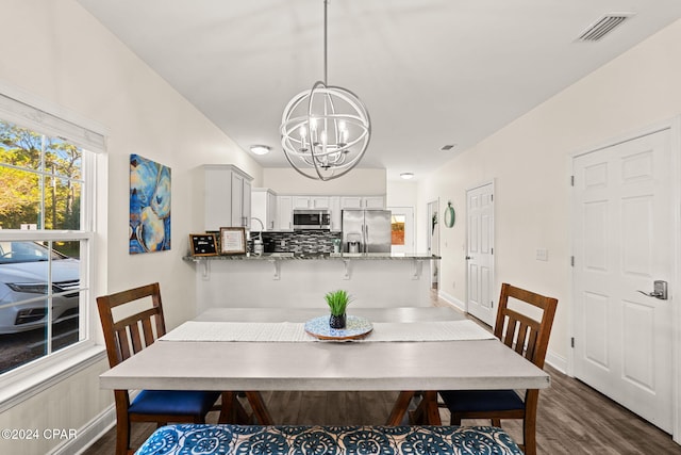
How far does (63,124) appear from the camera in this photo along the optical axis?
1955 mm

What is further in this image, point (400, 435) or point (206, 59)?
point (206, 59)

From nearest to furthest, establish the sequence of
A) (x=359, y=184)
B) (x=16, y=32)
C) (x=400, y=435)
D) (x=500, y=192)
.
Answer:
(x=400, y=435)
(x=16, y=32)
(x=500, y=192)
(x=359, y=184)

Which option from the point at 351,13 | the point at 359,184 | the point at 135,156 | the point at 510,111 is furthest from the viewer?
the point at 359,184

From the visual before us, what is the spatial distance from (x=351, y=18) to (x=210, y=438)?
88.7 inches

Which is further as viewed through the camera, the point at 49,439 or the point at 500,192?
the point at 500,192

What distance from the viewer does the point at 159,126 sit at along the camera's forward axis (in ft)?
9.85

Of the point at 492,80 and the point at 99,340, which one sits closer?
the point at 99,340

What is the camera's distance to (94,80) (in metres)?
2.22

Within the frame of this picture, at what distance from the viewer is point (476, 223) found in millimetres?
5285

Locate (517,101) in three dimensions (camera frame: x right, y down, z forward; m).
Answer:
(1.73, -1.22, 3.54)

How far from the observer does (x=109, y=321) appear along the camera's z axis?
1.61 metres

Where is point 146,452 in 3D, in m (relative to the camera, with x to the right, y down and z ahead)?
(-0.66, 0.77, 1.24)

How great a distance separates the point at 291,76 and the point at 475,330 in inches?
92.5

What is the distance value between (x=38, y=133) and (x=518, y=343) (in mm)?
2712

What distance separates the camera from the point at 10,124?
172cm

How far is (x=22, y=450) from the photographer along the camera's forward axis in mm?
1722

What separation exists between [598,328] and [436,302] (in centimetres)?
388

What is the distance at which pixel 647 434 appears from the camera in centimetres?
228

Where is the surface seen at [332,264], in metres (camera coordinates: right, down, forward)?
(-0.08, 0.39, 3.75)

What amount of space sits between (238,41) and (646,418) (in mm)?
3715

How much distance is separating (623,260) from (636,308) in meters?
0.35

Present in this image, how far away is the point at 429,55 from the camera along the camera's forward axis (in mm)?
2637
